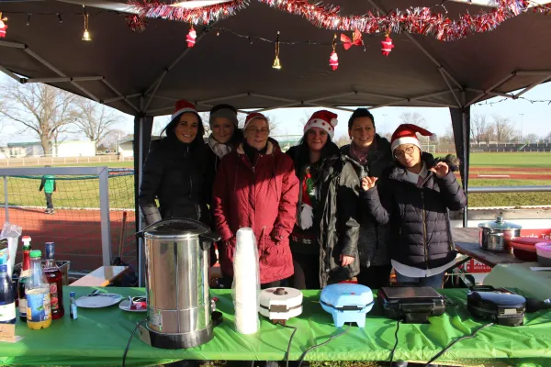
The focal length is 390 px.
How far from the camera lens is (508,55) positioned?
2861 mm

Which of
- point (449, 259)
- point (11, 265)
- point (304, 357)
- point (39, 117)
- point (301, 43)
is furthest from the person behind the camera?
point (39, 117)

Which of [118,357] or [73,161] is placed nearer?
[118,357]

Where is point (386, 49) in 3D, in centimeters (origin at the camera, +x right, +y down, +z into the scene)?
(53, -65, 186)

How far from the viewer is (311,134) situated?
227 centimetres

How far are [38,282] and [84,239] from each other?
6.18 m

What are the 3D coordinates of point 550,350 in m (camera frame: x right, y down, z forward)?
(0.85, 0.52, 1.20)

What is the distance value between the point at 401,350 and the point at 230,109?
5.96 ft

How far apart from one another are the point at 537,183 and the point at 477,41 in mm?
18212

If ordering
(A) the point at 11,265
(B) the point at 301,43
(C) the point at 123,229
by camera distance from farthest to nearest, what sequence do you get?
(C) the point at 123,229 > (B) the point at 301,43 > (A) the point at 11,265

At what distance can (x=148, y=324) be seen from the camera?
1295mm

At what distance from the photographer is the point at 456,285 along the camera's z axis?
3.55 meters

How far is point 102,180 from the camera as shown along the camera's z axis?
337cm

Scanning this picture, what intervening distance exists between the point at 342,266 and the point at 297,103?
2.82 meters

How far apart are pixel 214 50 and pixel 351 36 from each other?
1073mm

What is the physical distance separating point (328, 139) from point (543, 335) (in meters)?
1.41

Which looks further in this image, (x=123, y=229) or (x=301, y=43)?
(x=123, y=229)

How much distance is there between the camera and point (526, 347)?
122 cm

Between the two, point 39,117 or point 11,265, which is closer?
point 11,265

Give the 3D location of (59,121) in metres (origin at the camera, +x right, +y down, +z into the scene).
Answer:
(-20.35, -5.83, 36.50)

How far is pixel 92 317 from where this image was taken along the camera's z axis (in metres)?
1.48

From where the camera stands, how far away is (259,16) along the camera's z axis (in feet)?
7.70

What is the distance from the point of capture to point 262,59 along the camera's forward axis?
3219mm
